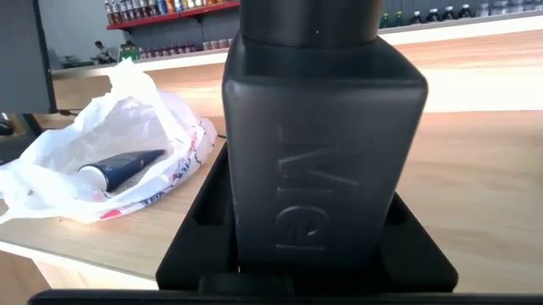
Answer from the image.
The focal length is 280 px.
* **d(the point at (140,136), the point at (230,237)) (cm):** 61.7
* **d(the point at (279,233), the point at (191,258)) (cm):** 2.3
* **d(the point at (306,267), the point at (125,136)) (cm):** 62.5
